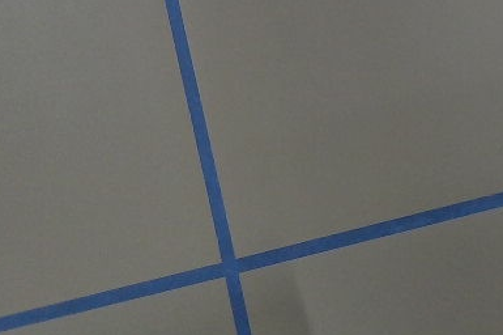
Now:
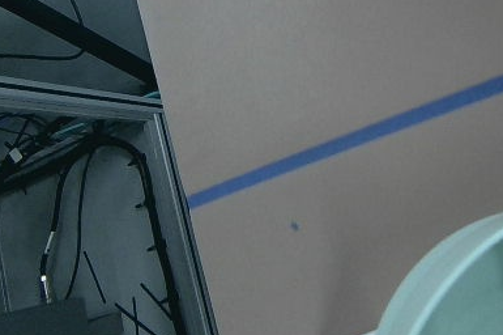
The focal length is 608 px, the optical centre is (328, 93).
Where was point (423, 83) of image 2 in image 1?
out of view
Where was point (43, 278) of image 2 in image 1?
out of view
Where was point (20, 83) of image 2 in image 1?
out of view
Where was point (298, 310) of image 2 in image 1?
out of view
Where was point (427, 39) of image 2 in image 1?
out of view
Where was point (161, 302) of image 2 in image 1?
out of view
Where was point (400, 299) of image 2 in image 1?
out of view
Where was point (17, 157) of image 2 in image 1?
out of view
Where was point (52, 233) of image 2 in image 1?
out of view
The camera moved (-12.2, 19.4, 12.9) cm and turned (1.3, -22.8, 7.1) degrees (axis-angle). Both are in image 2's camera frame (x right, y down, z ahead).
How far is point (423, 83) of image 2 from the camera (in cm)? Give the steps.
In image 1: out of view, so can't triangulate
Depth by eye ≈ 36.8 cm
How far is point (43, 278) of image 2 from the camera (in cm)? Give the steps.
In image 1: out of view, so can't triangulate
Depth by eye ≈ 144.7 cm
